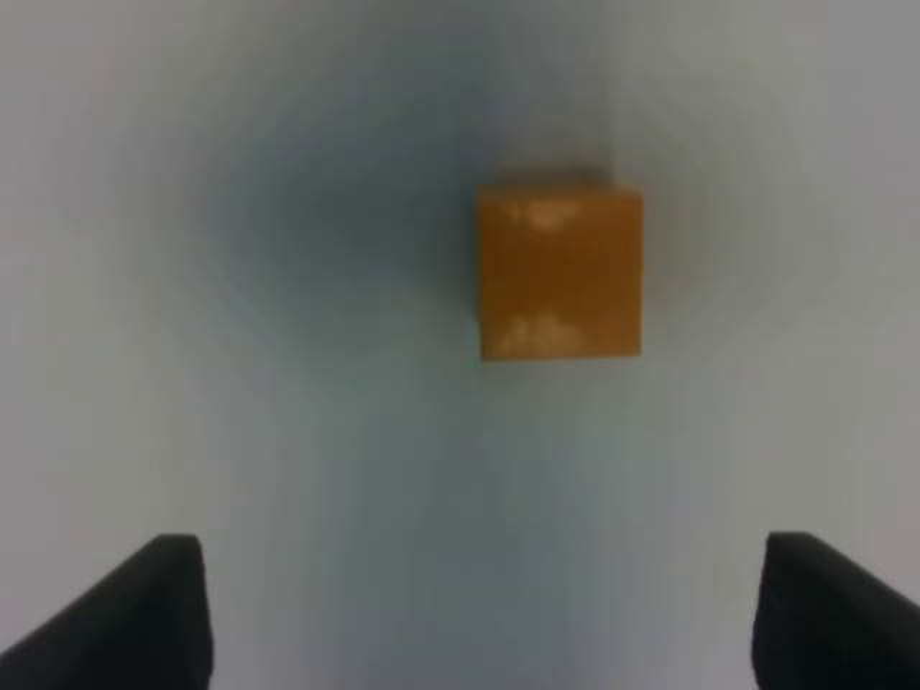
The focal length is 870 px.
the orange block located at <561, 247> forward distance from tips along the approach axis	0.100 m
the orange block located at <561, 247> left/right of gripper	Right
